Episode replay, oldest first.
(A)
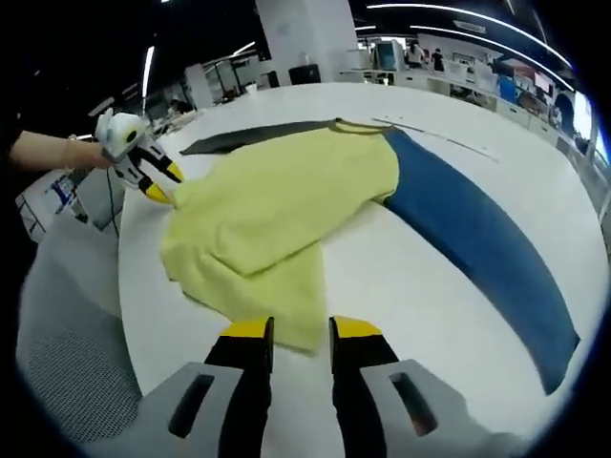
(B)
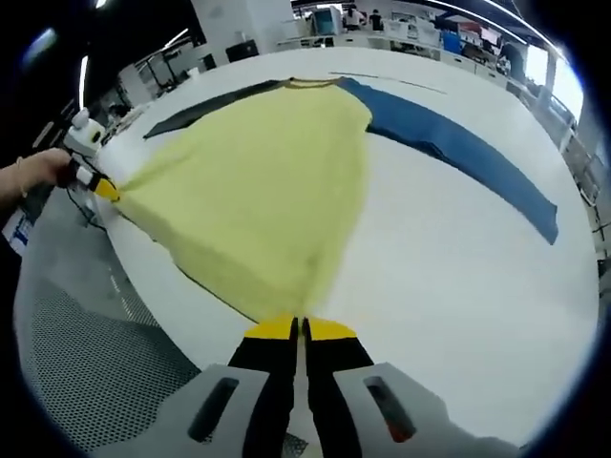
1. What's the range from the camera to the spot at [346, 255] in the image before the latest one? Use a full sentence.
The camera is separated from the spot at [346, 255] in the image before the latest one by 16.5 centimeters.
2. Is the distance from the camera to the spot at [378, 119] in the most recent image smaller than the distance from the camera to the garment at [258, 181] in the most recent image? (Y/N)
N
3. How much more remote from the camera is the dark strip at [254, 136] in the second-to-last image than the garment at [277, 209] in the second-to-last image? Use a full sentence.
How much farther the dark strip at [254, 136] in the second-to-last image is than the garment at [277, 209] in the second-to-last image from the camera: 18.8 centimeters.
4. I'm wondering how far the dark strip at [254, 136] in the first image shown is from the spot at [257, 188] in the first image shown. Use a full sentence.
distance from the spot at [257, 188] in the first image shown to the dark strip at [254, 136] in the first image shown is roughly 21.8 centimeters
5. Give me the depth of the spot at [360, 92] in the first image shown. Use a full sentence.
The spot at [360, 92] in the first image shown has a depth from the camera of 63.6 centimeters.
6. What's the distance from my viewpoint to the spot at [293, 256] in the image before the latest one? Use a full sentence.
Looking through the camera, the spot at [293, 256] in the image before the latest one is about 17.1 centimeters away.
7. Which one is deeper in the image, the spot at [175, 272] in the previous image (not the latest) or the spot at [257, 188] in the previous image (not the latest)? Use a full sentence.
From the camera's viewpoint, the farther of the spot at [257, 188] in the previous image (not the latest) and the spot at [175, 272] in the previous image (not the latest) is the spot at [257, 188] in the previous image (not the latest).
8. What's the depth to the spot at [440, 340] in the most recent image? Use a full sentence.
The estimated depth of the spot at [440, 340] in the most recent image from the camera is 9.1 centimeters.
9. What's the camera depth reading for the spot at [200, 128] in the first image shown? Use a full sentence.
The spot at [200, 128] in the first image shown is at a depth of 76.2 centimeters.
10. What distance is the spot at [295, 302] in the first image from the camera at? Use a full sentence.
The camera sees the spot at [295, 302] in the first image at a depth of 13.8 centimeters.
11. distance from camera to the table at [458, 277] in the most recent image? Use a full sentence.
The camera is separated from the table at [458, 277] in the most recent image by 10.9 centimeters.
